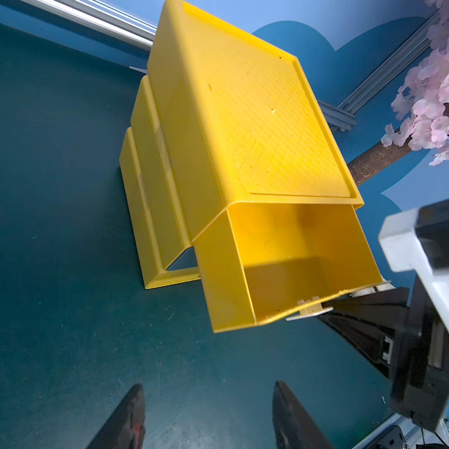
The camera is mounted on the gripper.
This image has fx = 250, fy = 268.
Tell me whether the yellow drawer at pixel (290, 268) sits left of the fingers. Answer yes or no. No
distance camera the yellow drawer at pixel (290, 268) 29.0 cm
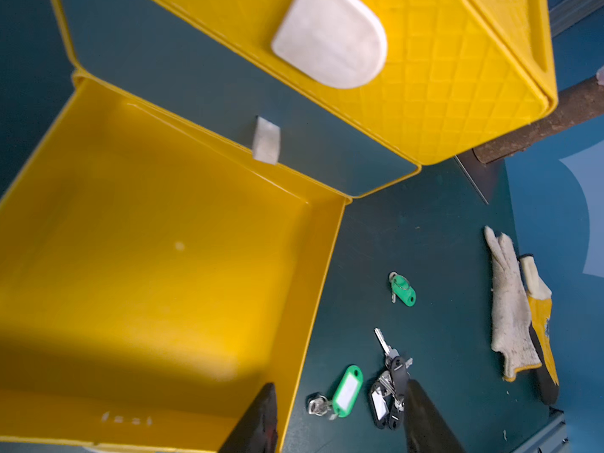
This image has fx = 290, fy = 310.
Tell me whether the drawer at pixel (137, 234) sits left of the fingers. Answer yes or no. Yes
distance camera the drawer at pixel (137, 234) 20.8 cm
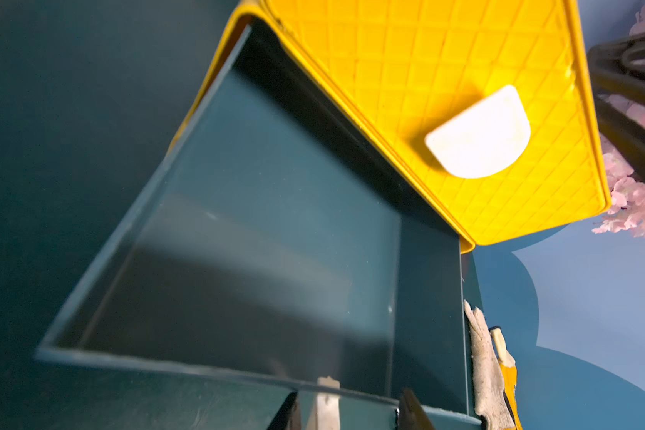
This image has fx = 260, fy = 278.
Tell me whether the dark teal pulled-out drawer at pixel (426, 316) sits left of the fingers. Answer yes or no. No
distance camera the dark teal pulled-out drawer at pixel (426, 316) 18.9 cm
